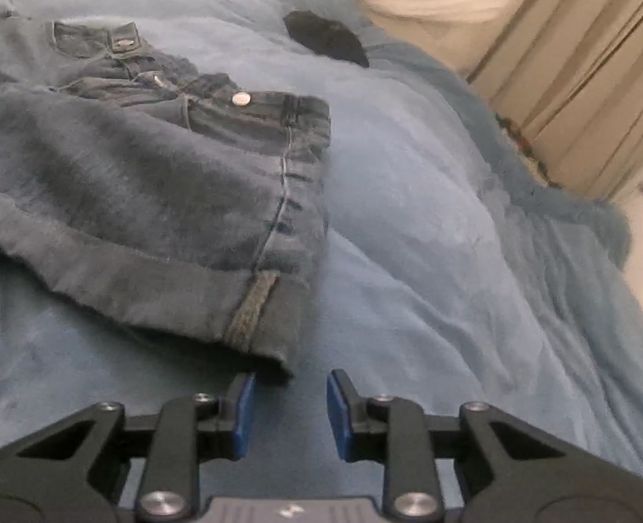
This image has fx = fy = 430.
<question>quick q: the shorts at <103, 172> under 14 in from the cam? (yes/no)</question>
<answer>Yes</answer>
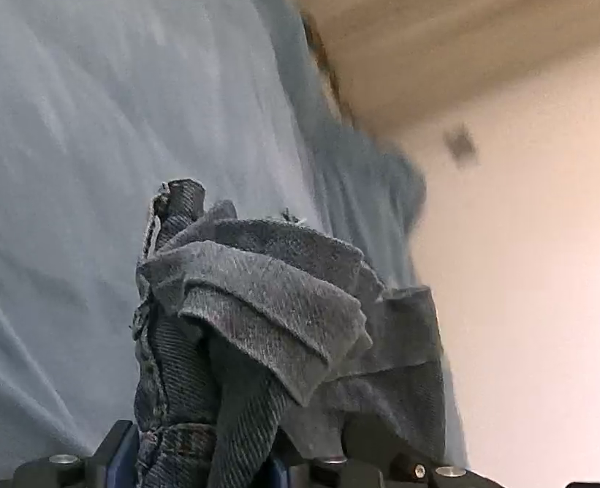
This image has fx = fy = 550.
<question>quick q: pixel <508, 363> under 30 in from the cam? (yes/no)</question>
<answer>No</answer>
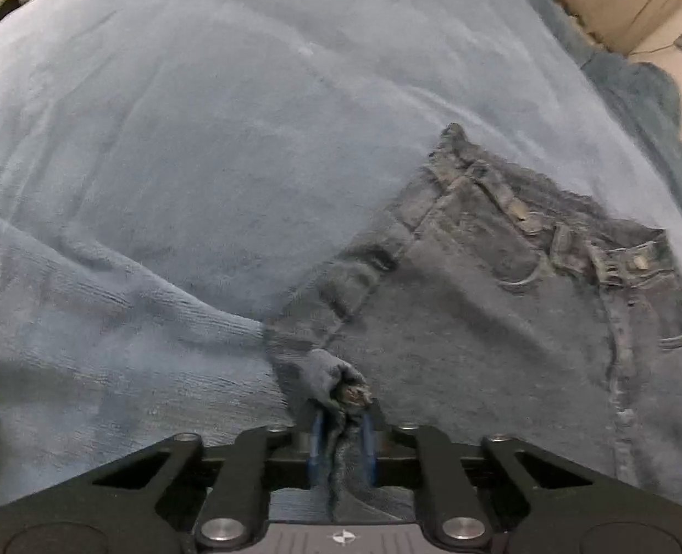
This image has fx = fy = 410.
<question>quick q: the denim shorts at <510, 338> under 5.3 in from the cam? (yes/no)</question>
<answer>No</answer>
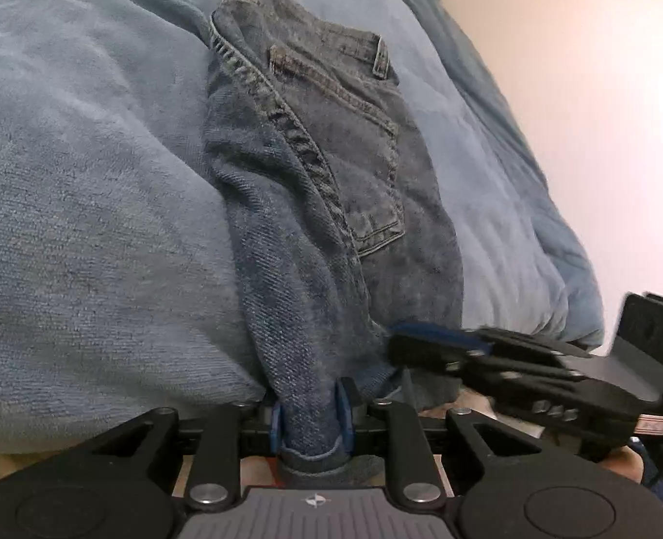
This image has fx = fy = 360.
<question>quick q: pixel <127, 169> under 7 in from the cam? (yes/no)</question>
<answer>Yes</answer>
